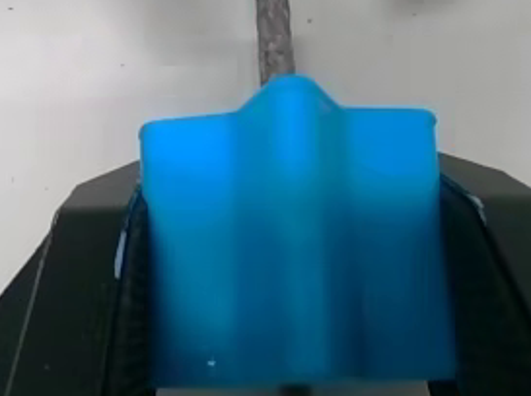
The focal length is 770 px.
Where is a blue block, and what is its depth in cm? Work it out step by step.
Pixel: (294, 204)
Opposite edges: (288, 76), (305, 382)
Apparent size = sqrt((305 - 288)^2 + (382 - 76)^2) = 306 px
Physical size: about 3.0 cm
Distance = focal length * physical size / apparent size = 770 * 3.0 / 306 = 7.5 cm
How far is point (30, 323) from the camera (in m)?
0.065
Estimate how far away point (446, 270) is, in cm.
7.7
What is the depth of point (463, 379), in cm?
7.4
